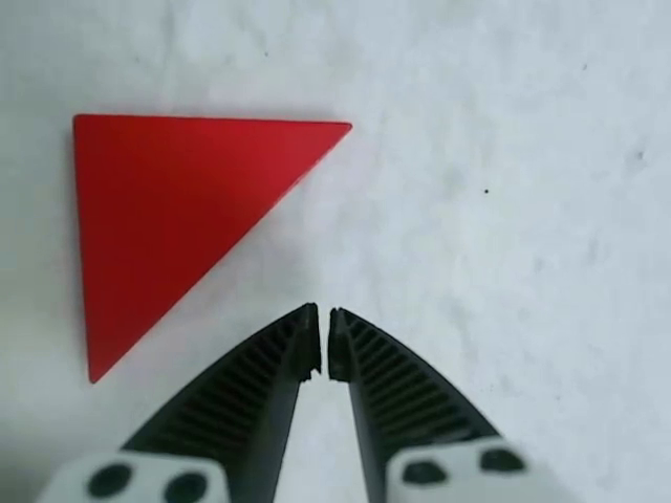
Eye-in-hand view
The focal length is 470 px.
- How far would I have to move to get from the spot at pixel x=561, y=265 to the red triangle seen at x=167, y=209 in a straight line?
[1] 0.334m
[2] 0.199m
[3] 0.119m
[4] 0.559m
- 3
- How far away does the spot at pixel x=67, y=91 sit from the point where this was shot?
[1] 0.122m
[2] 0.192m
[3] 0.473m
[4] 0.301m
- 1
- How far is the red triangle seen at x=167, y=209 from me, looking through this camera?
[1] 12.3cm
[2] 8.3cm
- 1
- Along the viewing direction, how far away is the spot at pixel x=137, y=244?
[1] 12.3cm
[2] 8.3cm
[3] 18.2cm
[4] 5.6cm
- 1
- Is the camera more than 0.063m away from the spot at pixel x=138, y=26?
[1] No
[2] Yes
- 2
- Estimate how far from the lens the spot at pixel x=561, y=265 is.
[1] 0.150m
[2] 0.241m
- 1
